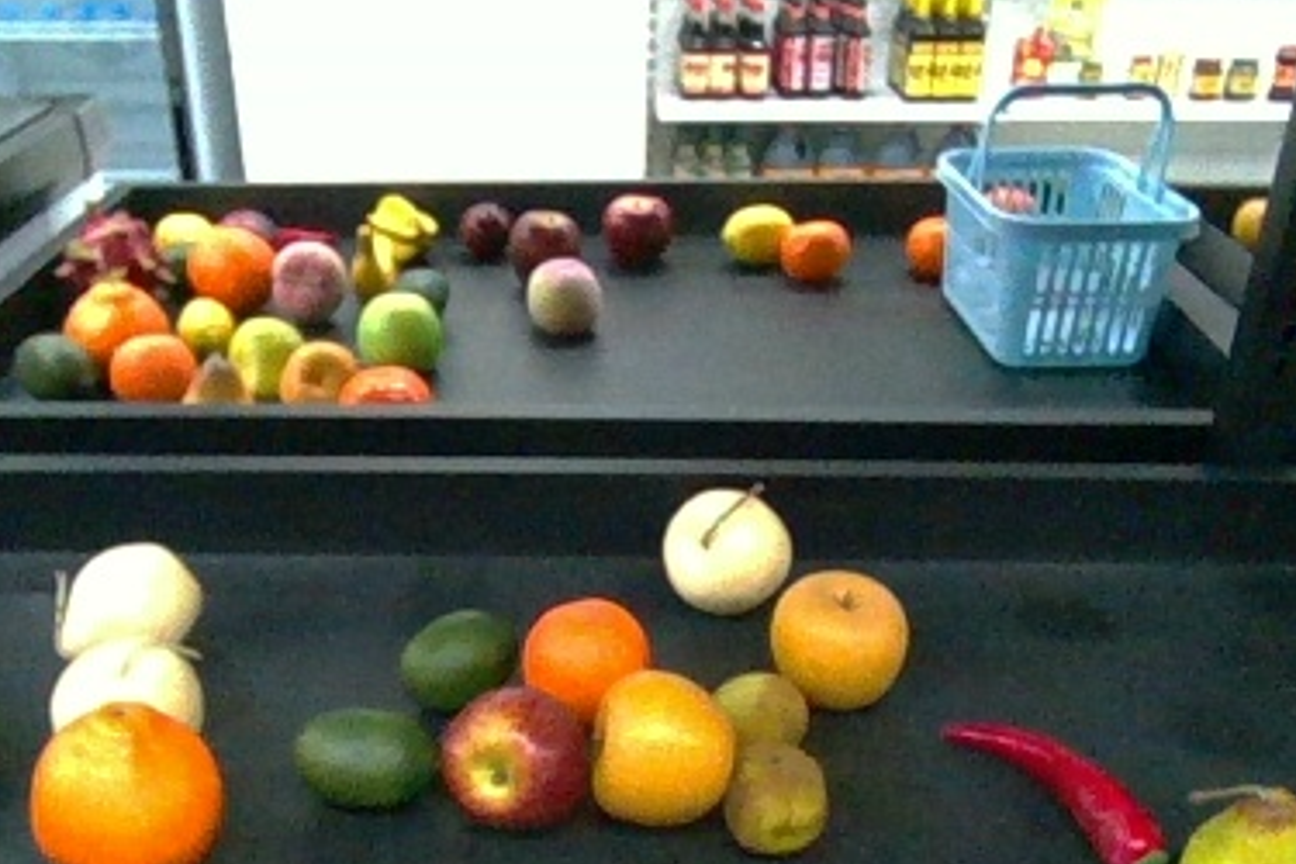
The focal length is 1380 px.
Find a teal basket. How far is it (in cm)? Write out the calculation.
Pixel: (1055, 285)
Edges: (950, 229), (1199, 221)
Size in the image = √((1199 − 950)² + (229 − 221)²) = 249 px
Physical size ≈ 25.0 cm
Distance = focal length × physical size / size in the image = 1380 × 25.0 / 249 = 138.6 cm
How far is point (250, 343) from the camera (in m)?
1.27
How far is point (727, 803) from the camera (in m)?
0.75
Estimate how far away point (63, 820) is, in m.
0.68
